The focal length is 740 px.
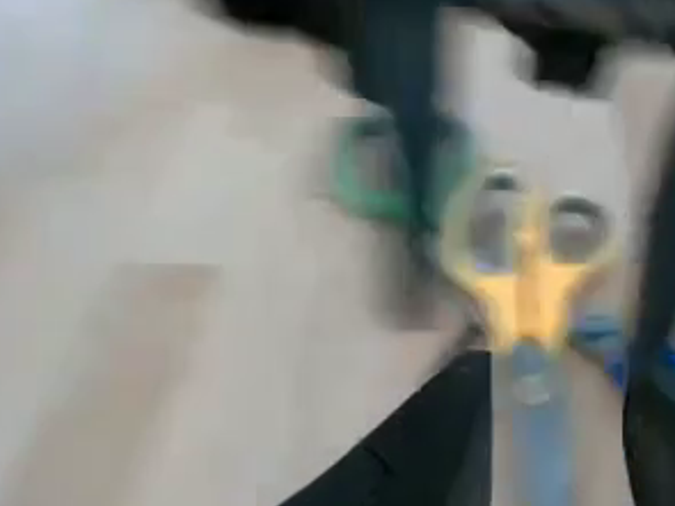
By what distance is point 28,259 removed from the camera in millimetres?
358

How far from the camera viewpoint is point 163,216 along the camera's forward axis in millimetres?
369

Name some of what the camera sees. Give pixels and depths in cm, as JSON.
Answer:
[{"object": "yellow scissors", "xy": [527, 285], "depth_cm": 30.7}]

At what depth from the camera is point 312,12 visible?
0.630ft

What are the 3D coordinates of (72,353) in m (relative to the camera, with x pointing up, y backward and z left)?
(-0.040, -0.320, 0.103)

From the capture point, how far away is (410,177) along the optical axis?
0.139 metres

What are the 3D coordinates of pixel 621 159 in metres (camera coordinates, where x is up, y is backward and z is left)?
(0.049, -0.365, -0.147)

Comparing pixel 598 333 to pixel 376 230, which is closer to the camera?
pixel 598 333

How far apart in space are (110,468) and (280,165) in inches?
6.54

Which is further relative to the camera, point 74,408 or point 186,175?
point 186,175

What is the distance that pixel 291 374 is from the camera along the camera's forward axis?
0.301 meters

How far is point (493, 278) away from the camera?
31.7 centimetres

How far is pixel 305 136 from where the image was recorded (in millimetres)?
400

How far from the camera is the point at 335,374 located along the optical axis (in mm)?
298

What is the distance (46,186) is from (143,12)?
16.1cm

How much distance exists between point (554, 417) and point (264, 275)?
140 mm

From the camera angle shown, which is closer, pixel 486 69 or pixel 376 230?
pixel 376 230
